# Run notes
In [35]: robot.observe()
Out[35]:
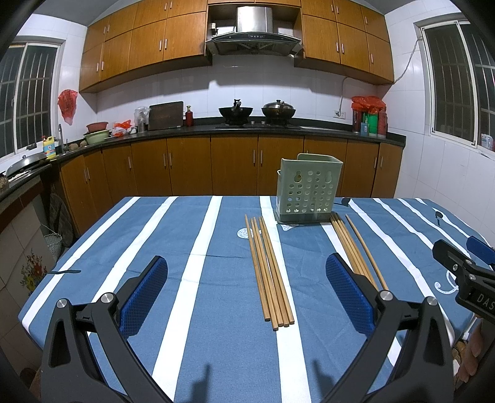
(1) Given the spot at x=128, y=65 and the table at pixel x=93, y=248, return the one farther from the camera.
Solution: spot at x=128, y=65
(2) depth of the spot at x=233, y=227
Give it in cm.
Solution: 39.9
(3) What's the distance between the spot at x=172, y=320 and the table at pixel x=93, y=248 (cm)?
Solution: 25.3
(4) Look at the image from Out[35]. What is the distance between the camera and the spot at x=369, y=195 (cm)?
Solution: 167.0
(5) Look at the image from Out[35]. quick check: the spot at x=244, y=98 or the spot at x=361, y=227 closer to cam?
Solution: spot at x=361, y=227
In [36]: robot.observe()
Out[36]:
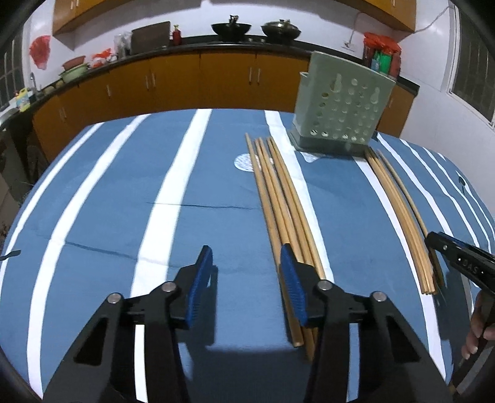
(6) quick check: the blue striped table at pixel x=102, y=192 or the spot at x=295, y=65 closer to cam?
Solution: blue striped table at pixel x=102, y=192
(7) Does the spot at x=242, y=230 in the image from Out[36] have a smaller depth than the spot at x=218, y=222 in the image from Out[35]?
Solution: yes
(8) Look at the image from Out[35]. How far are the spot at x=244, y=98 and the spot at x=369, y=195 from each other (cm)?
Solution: 165.7
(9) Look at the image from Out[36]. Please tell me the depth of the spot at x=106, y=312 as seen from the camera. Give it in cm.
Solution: 5.2
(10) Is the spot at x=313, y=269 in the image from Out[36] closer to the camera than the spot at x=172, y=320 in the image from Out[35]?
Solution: yes
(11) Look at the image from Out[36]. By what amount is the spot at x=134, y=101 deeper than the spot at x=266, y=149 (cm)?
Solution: 90.3
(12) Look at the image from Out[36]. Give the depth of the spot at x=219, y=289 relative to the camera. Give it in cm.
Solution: 12.7
